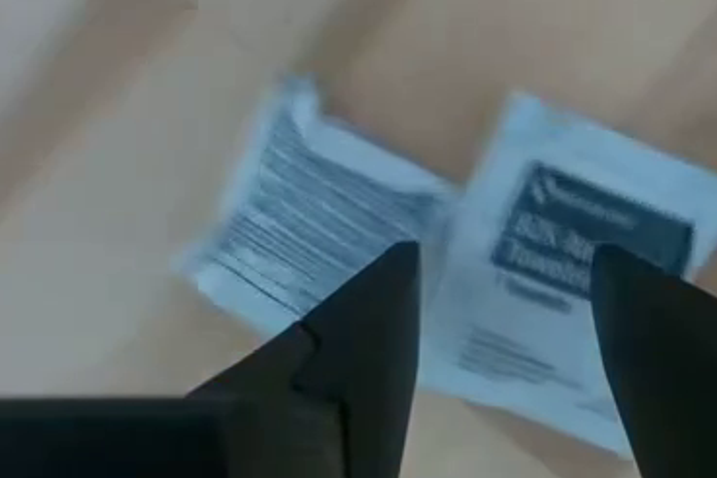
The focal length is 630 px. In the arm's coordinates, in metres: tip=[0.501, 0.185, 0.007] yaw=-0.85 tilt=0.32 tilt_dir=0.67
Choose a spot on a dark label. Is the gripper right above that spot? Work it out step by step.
Dark label: pixel (570, 216)
Where the gripper would land: (508, 259)
Offset right in the picture ~ 0.011 m
Offset up in the picture ~ 0.009 m
Picture right, in the arm's axes = (cos(yaw), sin(yaw)) = (cos(-0.85), sin(-0.85)) = (0.660, -0.751)
Picture up, in the arm's axes = (-sin(yaw), cos(yaw)) = (0.751, 0.660)
Move = offset right * picture right + offset up * picture up = 0.011 * (0.660, -0.751) + 0.009 * (0.751, 0.660) = (0.014, -0.002) m
Target = tip + move = (0.501, 0.185) + (0.014, -0.002) = (0.515, 0.183) m
Length of the move = sqrt(0.014**2 + (-0.002)**2) = 0.014 m
Lined up (within 0.02 m)? 0.014 < 0.02, so yes
